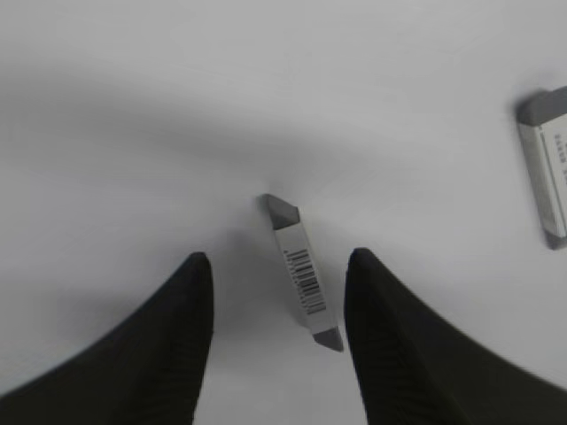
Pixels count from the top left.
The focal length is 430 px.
How far does the small grey-white eraser seen at (299, 271) sit from the gripper fingertips?
around 3.0 centimetres
